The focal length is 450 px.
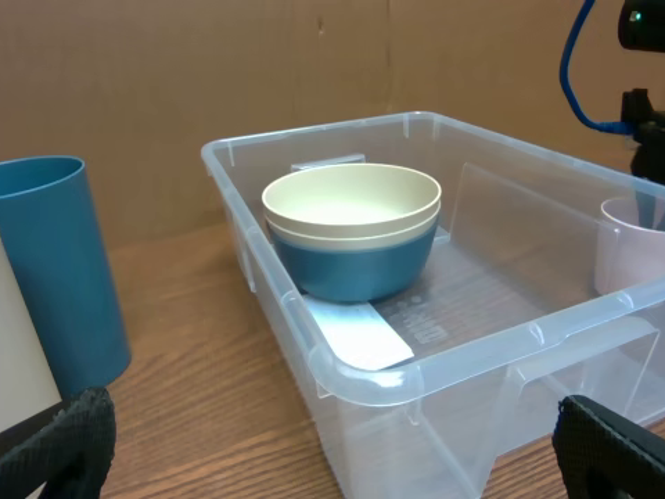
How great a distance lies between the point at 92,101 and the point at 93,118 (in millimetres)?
18

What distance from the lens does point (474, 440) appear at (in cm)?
21.9

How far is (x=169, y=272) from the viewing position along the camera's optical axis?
511mm

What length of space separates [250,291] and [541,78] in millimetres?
604

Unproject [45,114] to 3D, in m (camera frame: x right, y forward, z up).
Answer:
(-0.314, 0.492, 0.147)

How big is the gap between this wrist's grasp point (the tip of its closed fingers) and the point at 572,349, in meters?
0.149

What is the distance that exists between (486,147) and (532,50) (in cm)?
37.5

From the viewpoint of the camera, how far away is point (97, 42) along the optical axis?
48.2 cm

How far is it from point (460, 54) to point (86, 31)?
48.9 cm

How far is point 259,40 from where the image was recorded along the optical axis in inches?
21.45

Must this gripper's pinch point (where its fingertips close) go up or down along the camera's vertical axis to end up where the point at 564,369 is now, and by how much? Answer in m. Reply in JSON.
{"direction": "down", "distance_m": 0.025}

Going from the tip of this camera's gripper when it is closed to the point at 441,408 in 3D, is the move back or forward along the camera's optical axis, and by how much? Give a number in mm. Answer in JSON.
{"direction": "forward", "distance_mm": 100}

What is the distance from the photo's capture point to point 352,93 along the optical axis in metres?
0.619

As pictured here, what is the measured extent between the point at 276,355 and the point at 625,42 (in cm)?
39.1

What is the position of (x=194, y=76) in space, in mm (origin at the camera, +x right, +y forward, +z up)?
(-163, 534, 204)

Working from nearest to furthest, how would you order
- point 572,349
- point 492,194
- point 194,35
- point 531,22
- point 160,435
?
point 572,349
point 160,435
point 492,194
point 194,35
point 531,22

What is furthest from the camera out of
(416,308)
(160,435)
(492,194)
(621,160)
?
(621,160)

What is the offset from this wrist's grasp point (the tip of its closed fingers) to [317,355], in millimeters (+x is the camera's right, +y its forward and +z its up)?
(-6, 84, -8)

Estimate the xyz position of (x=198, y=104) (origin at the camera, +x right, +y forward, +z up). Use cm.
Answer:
(-16.2, 54.8, 17.6)

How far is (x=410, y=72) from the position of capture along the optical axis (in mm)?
640

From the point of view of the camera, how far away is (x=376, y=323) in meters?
0.393

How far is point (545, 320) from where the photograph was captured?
0.616 ft

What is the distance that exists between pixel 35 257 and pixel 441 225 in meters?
0.418

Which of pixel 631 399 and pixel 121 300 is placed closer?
pixel 631 399

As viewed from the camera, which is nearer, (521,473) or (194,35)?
(521,473)

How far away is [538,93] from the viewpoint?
74.6 centimetres

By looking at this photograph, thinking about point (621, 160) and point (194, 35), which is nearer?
point (194, 35)
